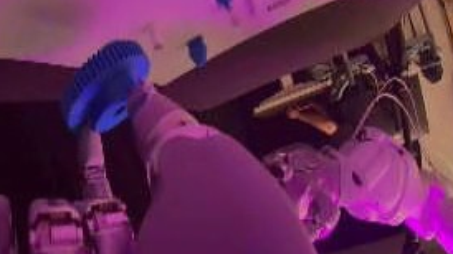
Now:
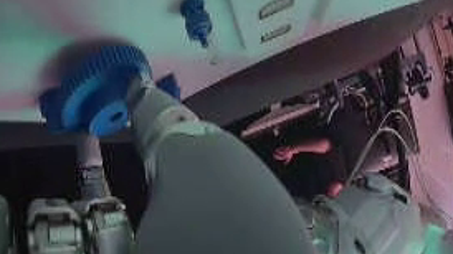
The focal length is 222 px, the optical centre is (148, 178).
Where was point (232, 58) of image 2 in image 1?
[248, 22]
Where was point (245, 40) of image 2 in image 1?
[256, 9]
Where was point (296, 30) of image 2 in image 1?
[295, 1]
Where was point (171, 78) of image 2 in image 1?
[199, 40]
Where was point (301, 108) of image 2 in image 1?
[313, 85]
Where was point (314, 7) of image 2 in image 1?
out of view
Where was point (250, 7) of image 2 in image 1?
out of view
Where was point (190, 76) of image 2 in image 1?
[214, 39]
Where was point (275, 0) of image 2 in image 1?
out of view
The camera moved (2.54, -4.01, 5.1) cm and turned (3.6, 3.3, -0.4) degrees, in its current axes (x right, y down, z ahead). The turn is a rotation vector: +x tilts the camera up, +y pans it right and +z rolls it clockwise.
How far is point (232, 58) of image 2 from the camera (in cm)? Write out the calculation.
Same point in image 1: (248, 22)
Lens distortion: too large to triangulate
Estimated depth ≈ 18.4 cm
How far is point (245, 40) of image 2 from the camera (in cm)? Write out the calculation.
Same point in image 1: (256, 9)
Lens distortion: too large to triangulate
Estimated depth ≈ 14.0 cm
